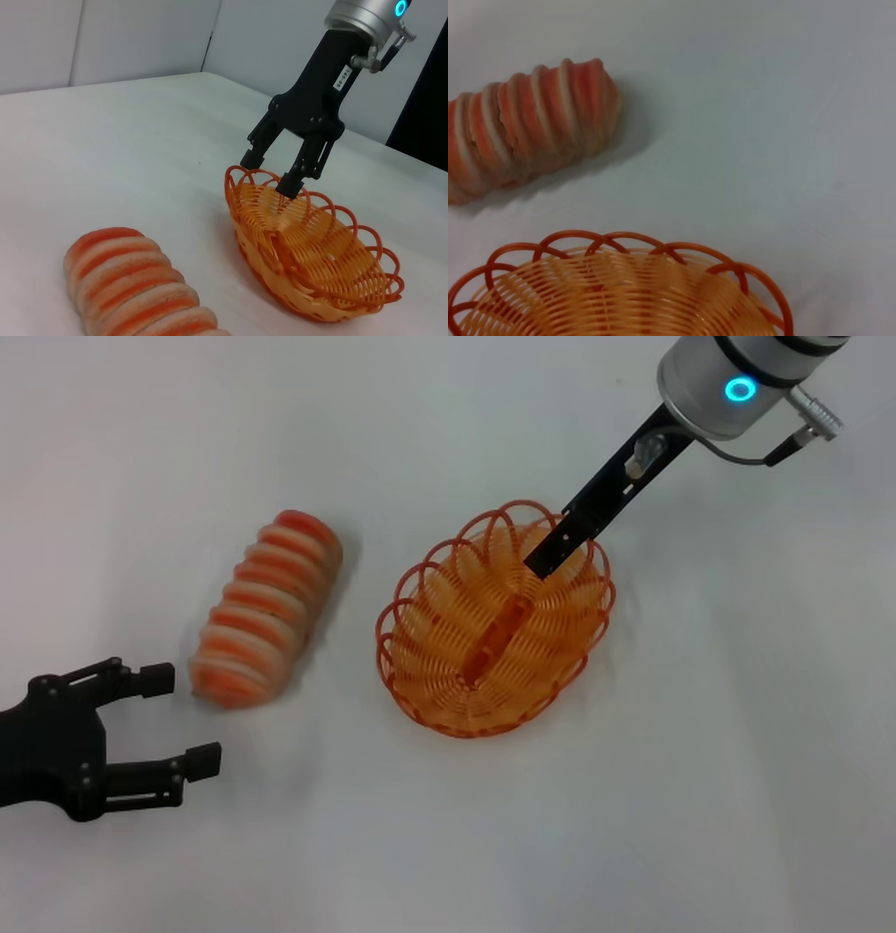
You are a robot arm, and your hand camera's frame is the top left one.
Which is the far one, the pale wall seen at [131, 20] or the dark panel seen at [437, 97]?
the dark panel
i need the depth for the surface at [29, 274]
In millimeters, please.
about 282 mm
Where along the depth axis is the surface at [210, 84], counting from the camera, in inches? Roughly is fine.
about 33 in
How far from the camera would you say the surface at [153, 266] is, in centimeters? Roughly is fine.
about 26 cm
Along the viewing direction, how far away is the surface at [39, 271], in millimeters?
about 287 mm
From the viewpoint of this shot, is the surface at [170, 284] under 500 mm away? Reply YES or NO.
YES
